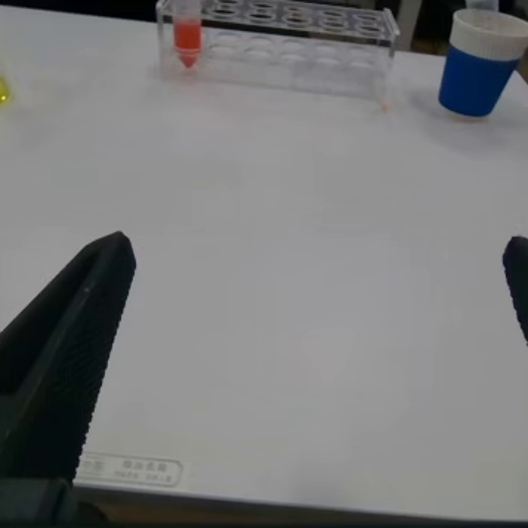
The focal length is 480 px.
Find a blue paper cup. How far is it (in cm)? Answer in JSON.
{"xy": [491, 36], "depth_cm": 43.2}
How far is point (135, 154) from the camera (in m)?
0.400
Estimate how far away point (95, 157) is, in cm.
39.0
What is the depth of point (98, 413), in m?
0.234
